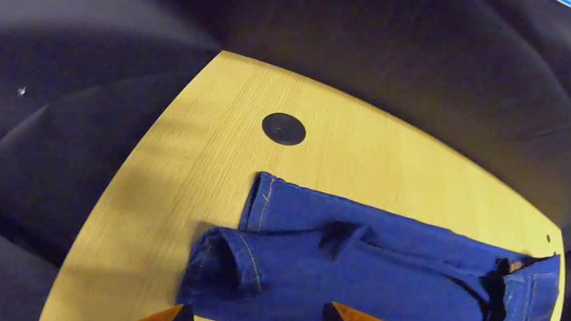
Looking through the camera, the yellow table at (196,152) is about 0.296 m away.
The distance from the camera to the cuffs at (230,272) is 0.223 m.
The estimated depth of the jeans at (363,276) from the camera is 0.254 m.
Going straight from the yellow table at (196,152) to the jeans at (363,276) covers 0.247 m.
The z-distance from the camera to the point at (222,227) is 0.243 m.
The photo places the point at (443,111) at a depth of 0.358 m.
